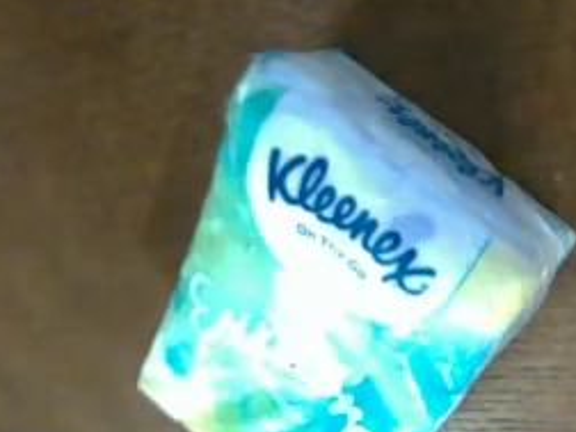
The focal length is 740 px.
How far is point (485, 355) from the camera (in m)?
0.113
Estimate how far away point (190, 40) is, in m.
0.144
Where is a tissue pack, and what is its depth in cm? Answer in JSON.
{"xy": [378, 254], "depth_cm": 10.8}
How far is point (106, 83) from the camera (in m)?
0.160
